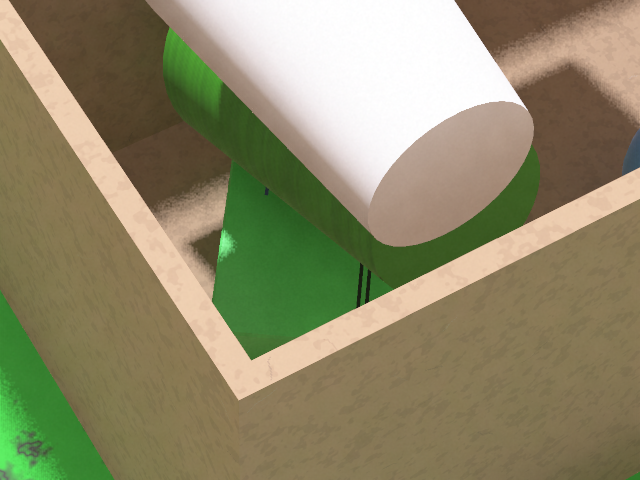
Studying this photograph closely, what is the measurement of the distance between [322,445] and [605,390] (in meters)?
0.109

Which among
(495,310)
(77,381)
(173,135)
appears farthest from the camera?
(173,135)

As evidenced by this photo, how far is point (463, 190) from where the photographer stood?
482 millimetres

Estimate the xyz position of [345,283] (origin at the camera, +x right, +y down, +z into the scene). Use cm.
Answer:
(0.8, 1.4, 59.5)

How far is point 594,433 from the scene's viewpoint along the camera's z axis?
546 millimetres

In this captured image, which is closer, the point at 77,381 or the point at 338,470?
the point at 338,470

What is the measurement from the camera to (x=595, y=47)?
69.0 centimetres

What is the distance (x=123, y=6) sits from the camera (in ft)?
1.972

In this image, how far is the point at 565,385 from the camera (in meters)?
0.506

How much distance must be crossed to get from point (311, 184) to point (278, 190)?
0.024 m

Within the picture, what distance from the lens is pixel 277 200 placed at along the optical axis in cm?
61.3

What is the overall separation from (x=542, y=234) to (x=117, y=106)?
0.239 metres

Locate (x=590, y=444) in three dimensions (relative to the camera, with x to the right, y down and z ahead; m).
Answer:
(0.079, 0.060, 0.551)

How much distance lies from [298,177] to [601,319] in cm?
10.5

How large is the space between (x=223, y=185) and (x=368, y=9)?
7.54 inches

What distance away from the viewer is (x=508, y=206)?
1.793 feet

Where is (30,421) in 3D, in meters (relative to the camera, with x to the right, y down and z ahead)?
(-0.092, 0.058, 0.598)

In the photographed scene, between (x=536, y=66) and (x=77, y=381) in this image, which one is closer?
(x=77, y=381)

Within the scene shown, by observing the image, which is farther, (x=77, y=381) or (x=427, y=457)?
(x=77, y=381)

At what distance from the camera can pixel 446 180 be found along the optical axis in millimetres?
474

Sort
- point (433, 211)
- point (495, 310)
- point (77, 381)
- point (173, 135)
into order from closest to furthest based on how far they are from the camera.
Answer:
point (495, 310)
point (433, 211)
point (77, 381)
point (173, 135)

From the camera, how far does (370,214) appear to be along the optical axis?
0.466m

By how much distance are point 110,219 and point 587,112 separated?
0.274 meters
